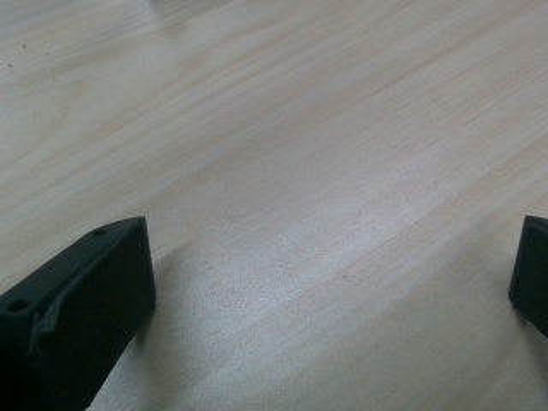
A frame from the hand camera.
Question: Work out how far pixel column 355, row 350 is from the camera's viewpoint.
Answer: 9.3 centimeters

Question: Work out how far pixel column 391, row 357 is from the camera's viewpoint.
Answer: 9.2 centimeters

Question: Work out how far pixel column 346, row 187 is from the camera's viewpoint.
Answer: 11.4 centimeters

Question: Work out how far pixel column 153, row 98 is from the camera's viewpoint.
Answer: 13.3 centimeters

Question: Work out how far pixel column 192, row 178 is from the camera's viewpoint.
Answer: 11.8 centimeters

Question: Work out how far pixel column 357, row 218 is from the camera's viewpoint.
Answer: 10.9 centimeters

